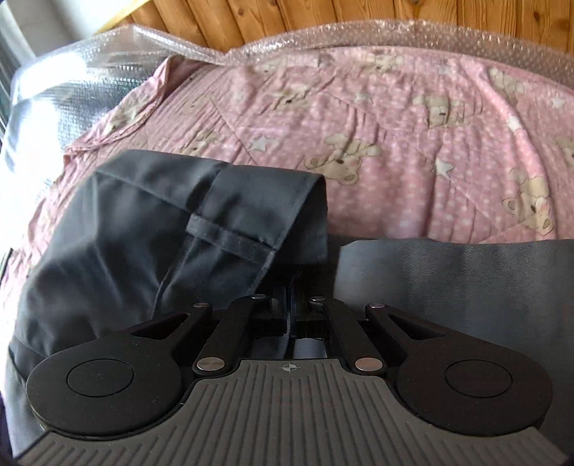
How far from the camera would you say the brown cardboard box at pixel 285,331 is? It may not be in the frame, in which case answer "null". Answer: null
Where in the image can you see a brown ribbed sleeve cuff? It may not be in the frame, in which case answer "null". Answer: null
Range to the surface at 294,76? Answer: 296 mm.
